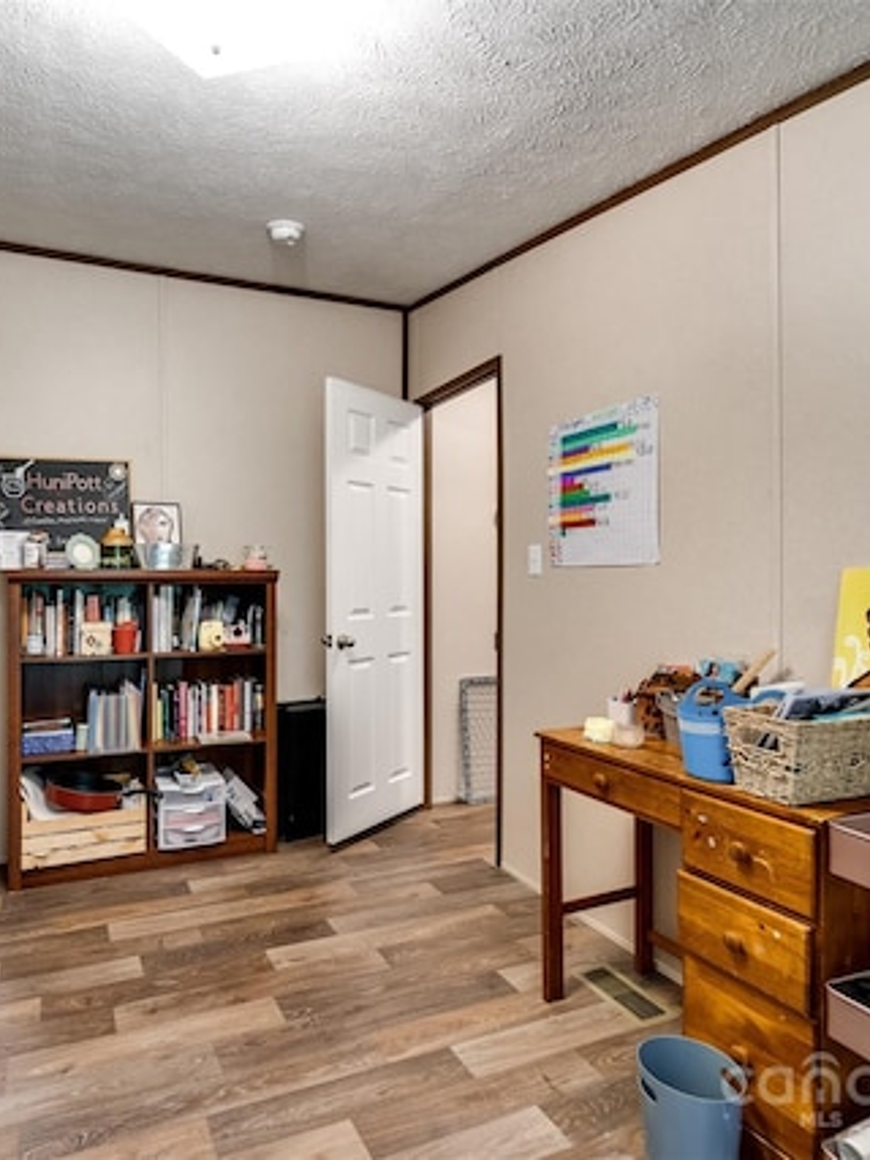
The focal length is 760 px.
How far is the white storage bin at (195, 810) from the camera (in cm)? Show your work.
Edge pixels: (199, 769), (198, 847)
Physical span: about 32.9 cm
Apparent span = sqrt((199 - 198)^2 + (847 - 769)^2) = 78 px
Depth = focal length * physical span / apparent span = 760 * 32.9 / 78 = 320.6 cm
